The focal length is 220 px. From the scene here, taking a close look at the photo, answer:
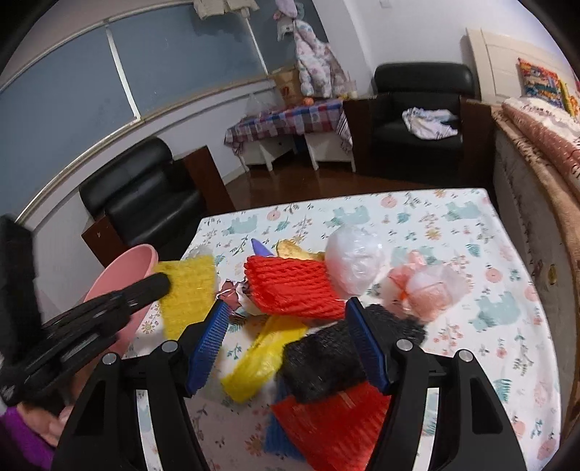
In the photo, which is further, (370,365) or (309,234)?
(309,234)

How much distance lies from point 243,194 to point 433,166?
4.724ft

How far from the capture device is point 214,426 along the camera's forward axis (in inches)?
5.61

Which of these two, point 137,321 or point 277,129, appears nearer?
point 137,321

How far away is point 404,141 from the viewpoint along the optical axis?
1.030m

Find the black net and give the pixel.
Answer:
[326, 359]

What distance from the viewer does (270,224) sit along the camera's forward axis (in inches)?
14.09

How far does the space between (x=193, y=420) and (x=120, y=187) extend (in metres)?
1.679

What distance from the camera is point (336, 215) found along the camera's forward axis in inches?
12.72

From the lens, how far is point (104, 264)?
35.20 inches

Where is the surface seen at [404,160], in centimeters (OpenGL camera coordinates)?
(69.2, 50.5, -112.8)

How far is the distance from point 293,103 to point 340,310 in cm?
198.2

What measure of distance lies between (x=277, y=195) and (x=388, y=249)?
1411mm

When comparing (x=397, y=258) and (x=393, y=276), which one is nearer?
(x=393, y=276)

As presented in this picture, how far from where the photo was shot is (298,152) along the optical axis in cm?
225.8

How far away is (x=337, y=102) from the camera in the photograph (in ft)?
4.061

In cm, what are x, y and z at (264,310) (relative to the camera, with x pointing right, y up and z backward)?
(-1.6, -4.3, -14.5)

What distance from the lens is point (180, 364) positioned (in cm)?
6.8
